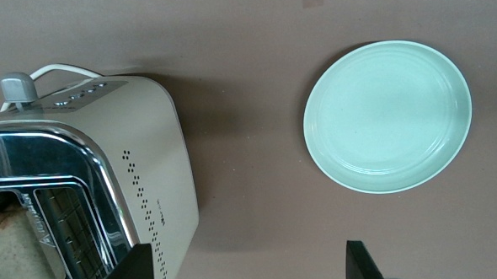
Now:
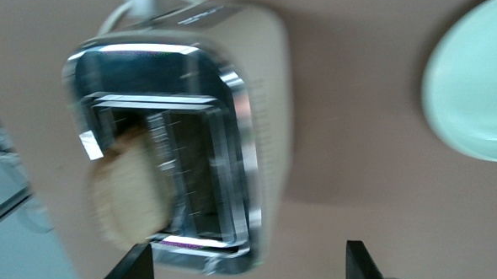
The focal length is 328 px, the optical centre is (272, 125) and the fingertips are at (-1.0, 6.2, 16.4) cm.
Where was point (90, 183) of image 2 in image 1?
out of view
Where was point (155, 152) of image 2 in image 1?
[36, 227]
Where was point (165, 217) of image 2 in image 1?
out of view
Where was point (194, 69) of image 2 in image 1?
[52, 152]
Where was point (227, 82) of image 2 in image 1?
[85, 160]
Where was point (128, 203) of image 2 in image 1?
out of view
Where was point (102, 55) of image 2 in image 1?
out of view
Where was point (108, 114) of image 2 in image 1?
out of view
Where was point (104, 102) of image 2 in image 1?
out of view
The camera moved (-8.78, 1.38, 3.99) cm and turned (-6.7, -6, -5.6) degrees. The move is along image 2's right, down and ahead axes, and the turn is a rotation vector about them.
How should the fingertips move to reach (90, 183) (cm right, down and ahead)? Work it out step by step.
In image 1: out of view, so can't triangulate
Depth by eye ~ 24.8 cm
Right of the camera = (x - centre x) * depth / focal length = (90 - 272) * 24.8 / 328 = -13.8 cm
Down from the camera = (y - centre y) * depth / focal length = (183 - 125) * 24.8 / 328 = 4.4 cm
From the fingertips = (right, down, depth) - fingertips = (-13.8, 4.4, 24.8) - (-1.0, 6.2, 16.4) = (-12.8, -1.8, 8.4) cm
Would the fingertips close on that exact spot? no
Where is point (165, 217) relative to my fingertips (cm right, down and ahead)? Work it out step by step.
In image 1: out of view, so can't triangulate
Depth by eye ~ 31.1 cm
Right of the camera = (x - centre x) * depth / focal length = (165 - 272) * 31.1 / 328 = -10.1 cm
Down from the camera = (y - centre y) * depth / focal length = (217 - 125) * 31.1 / 328 = 8.7 cm
From the fingertips = (right, down, depth) - fingertips = (-10.1, 8.7, 31.1) - (-1.0, 6.2, 16.4) = (-9.1, 2.5, 14.7) cm
Would the fingertips close on that exact spot? no
